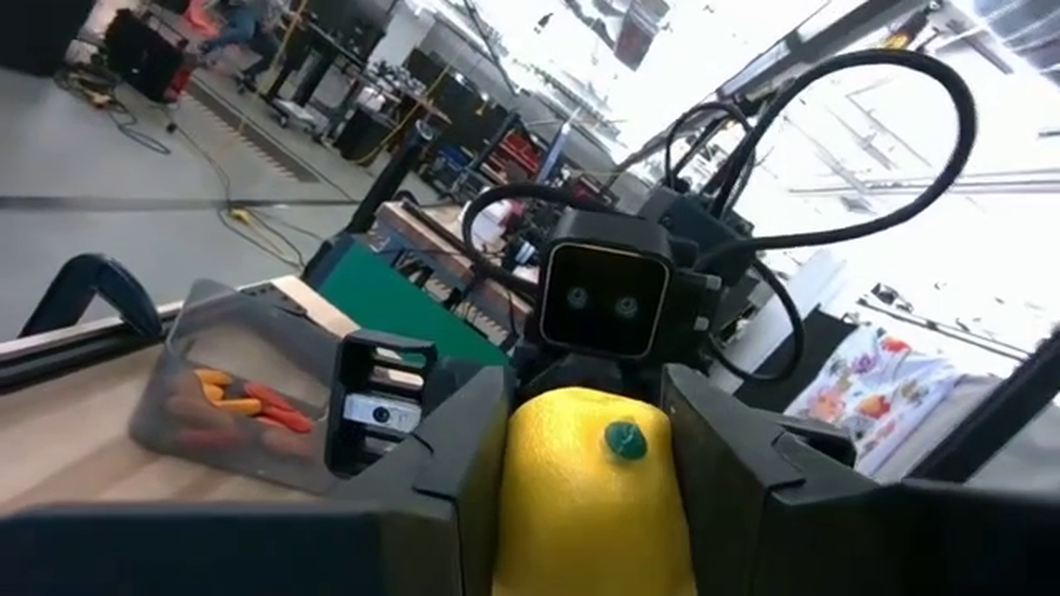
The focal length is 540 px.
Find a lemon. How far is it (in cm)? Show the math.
Pixel: (595, 489)
Opposite edges: (501, 491), (679, 491)
Apparent span = 679 - 501 = 178 px
Actual span ≈ 2.9 cm
Depth = focal length × actual span / apparent span = 540 × 2.9 / 178 = 8.8 cm
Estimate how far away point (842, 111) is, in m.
3.930
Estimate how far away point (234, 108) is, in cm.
435.6
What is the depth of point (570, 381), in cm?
19.5
